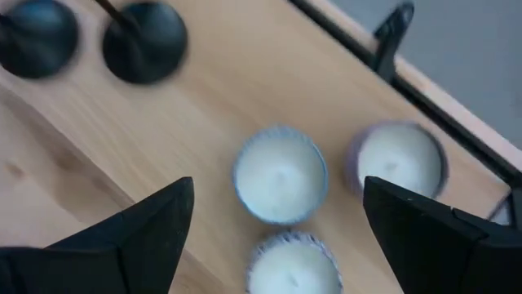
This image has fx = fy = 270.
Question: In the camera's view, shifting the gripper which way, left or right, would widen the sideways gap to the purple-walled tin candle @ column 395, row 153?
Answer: left

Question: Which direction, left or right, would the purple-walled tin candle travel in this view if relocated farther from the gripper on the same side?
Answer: right

